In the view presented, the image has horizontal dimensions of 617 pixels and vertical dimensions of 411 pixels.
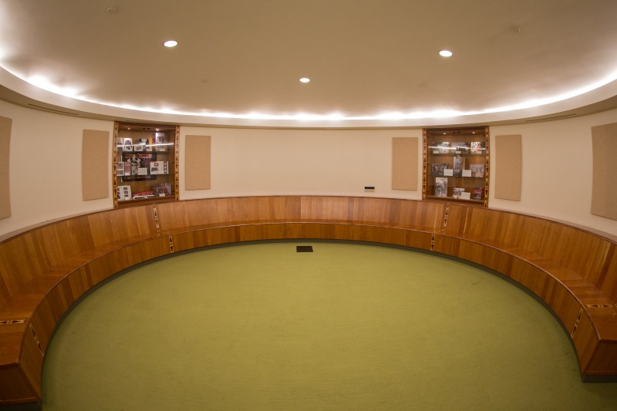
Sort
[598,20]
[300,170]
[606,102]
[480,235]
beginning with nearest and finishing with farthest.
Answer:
[598,20] < [606,102] < [480,235] < [300,170]

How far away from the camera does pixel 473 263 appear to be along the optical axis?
5.49 meters

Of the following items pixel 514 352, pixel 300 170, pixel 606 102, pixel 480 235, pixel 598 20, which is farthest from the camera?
pixel 300 170

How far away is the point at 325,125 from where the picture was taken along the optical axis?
7.18 metres

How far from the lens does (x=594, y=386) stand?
8.45ft

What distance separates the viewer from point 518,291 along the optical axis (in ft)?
14.7

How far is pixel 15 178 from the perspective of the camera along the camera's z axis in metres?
4.11

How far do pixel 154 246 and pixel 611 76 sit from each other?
22.5ft

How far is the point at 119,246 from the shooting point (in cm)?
504

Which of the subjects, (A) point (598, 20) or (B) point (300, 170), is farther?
(B) point (300, 170)

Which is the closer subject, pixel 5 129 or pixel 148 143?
pixel 5 129

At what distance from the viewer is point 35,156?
4422mm

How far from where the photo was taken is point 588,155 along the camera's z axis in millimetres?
4527

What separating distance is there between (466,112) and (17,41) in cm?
644

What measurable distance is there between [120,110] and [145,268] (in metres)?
2.80

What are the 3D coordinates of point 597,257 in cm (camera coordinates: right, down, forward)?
(339, 61, 367)

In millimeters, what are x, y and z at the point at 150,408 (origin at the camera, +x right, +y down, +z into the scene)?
(-1169, 1496, 2305)

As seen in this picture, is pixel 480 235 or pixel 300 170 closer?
pixel 480 235

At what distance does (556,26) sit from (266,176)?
20.3 feet

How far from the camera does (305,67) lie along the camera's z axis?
3.49m

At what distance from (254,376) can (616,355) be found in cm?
299

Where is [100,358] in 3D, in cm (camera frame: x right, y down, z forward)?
(-193, 142, 290)

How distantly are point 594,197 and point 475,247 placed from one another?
1740 millimetres
